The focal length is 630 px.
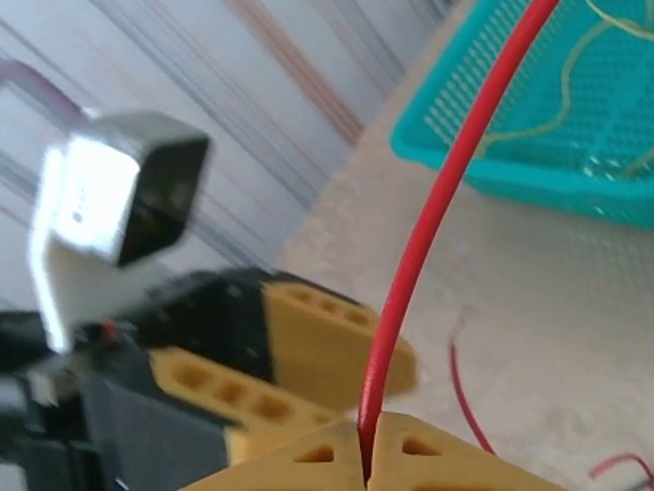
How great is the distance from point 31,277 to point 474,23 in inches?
19.86

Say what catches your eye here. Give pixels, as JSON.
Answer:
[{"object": "red cable", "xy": [453, 170]}]

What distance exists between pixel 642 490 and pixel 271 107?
0.564m

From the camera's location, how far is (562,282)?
1.643ft

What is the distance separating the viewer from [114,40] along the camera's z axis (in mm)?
640

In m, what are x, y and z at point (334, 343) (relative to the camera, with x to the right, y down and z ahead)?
(0.003, 0.036, 0.235)

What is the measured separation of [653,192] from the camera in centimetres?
37.5

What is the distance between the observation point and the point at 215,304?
0.240 meters

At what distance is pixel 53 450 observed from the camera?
0.592 feet

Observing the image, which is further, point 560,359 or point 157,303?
point 560,359

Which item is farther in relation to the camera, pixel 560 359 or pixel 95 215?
pixel 560 359

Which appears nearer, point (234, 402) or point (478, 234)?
point (234, 402)

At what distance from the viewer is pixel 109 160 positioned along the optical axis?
0.183 meters

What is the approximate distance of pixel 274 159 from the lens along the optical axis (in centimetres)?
78.7

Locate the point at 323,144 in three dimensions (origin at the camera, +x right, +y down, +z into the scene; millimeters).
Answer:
(-3, -133, 828)

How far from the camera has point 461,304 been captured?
1.800 ft

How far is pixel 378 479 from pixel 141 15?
66.3cm

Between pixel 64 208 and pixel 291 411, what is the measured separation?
9.1 centimetres
